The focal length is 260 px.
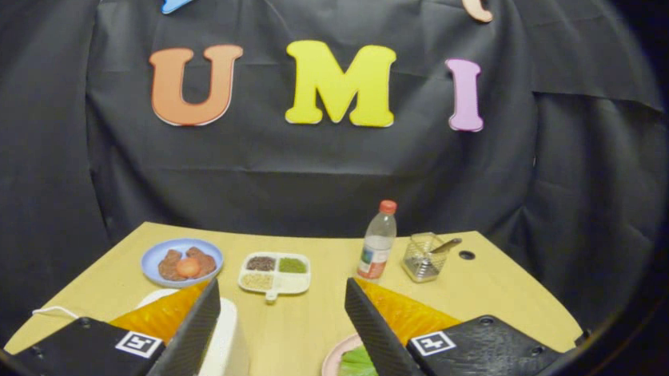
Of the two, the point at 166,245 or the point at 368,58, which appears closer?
the point at 166,245

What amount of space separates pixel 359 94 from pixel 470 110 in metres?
0.447

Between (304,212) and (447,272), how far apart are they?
50.7cm

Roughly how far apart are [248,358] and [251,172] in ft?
2.028

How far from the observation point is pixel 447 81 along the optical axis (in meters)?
0.796

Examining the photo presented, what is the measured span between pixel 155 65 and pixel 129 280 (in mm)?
730

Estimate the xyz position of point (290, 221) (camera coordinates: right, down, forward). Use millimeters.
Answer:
(-145, 131, 855)

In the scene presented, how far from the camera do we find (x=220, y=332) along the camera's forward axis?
20.3 centimetres

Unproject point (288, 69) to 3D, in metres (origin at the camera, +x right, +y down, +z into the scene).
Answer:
(-0.129, -0.416, 0.704)

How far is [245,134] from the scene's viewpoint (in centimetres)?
73.6

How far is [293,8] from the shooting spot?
0.628 m

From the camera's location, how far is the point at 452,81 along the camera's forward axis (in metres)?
0.798

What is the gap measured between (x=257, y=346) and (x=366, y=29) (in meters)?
1.006

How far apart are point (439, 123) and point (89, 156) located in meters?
1.237

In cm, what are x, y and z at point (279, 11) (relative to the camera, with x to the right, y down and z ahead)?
(-14.9, -64.9, 62.3)

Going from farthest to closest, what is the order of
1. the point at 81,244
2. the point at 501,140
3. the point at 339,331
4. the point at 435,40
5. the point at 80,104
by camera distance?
the point at 501,140 → the point at 435,40 → the point at 81,244 → the point at 80,104 → the point at 339,331

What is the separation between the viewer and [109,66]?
0.502 metres

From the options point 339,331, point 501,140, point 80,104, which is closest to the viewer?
point 339,331

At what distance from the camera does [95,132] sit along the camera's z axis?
1.829 feet

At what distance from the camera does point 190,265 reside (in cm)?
49.0

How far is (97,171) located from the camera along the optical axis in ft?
1.961

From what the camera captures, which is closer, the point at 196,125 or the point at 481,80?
the point at 196,125

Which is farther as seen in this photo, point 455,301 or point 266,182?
point 266,182
